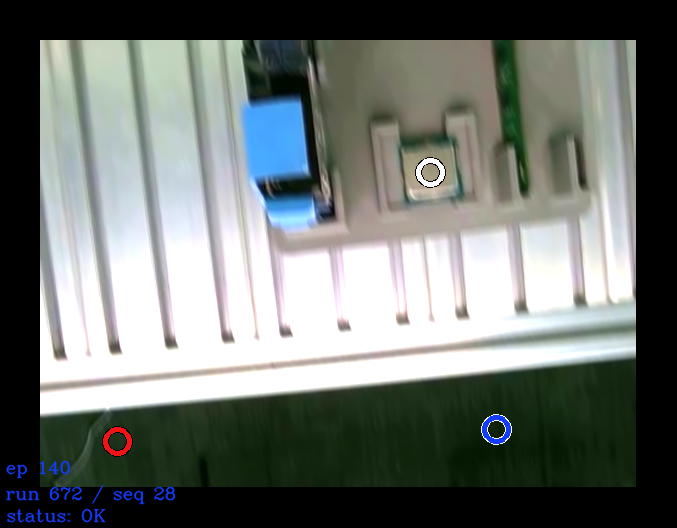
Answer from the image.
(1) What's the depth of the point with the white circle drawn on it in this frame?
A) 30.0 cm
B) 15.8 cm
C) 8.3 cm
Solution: A)
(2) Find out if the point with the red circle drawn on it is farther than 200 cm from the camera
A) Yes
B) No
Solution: B)
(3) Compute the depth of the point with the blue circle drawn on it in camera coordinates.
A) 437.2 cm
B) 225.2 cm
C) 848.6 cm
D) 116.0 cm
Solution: D)
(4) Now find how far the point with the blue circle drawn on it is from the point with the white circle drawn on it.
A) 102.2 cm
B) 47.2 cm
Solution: A)
